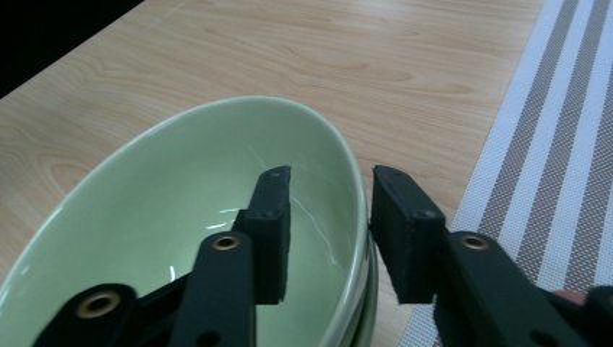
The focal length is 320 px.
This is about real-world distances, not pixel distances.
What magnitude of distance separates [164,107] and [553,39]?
14.00 inches

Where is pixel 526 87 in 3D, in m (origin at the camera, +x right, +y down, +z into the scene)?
(0.171, -0.066, 0.241)

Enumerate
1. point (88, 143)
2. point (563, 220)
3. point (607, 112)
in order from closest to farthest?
point (563, 220) → point (607, 112) → point (88, 143)

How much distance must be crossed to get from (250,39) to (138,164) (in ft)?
0.89

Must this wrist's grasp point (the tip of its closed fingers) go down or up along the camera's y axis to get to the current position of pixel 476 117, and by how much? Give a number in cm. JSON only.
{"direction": "up", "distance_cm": 4.8}

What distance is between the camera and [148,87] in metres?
0.33

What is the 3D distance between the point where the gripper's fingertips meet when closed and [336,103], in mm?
170

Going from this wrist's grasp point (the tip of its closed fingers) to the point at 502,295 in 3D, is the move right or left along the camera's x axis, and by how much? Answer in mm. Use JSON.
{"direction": "right", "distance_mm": 25}

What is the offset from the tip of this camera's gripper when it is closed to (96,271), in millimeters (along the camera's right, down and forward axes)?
(-86, 29, 2)

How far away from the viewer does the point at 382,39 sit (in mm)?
309

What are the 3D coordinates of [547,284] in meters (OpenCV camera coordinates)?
(0.126, 0.058, 0.163)

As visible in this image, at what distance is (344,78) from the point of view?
284 mm

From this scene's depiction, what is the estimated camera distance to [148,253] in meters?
0.14

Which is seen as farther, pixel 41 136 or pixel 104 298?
pixel 41 136

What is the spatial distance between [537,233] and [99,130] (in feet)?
1.19

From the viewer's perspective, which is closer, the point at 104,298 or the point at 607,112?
the point at 104,298

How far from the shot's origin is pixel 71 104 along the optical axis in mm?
337

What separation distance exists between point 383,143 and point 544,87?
0.432 ft

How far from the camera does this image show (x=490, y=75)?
0.839ft

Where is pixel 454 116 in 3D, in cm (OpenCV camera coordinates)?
(11.3, -4.3, 23.8)

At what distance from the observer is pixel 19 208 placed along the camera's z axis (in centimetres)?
26.2

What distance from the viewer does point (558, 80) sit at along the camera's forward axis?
0.789 ft

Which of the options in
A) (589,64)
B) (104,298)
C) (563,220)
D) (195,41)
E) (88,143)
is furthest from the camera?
(195,41)

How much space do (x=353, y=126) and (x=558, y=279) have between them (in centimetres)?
15.8

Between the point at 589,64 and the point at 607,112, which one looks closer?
the point at 607,112

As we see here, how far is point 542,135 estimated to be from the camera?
0.703 feet

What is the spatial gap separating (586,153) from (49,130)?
0.46m
